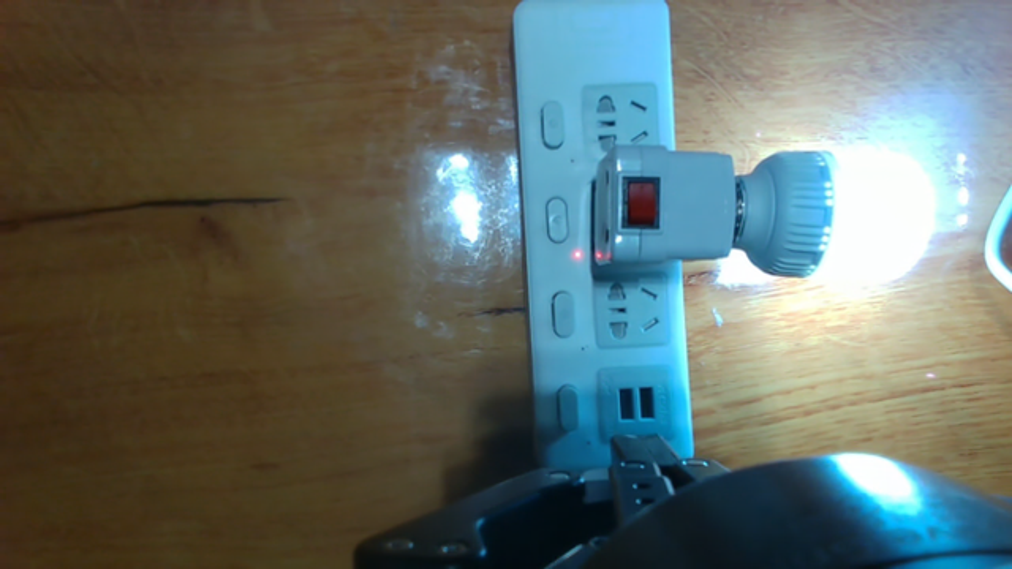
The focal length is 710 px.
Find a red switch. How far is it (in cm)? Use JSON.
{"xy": [641, 190], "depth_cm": 25.6}
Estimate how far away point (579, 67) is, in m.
0.320
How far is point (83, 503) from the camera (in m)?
0.342
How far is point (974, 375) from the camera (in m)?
0.355
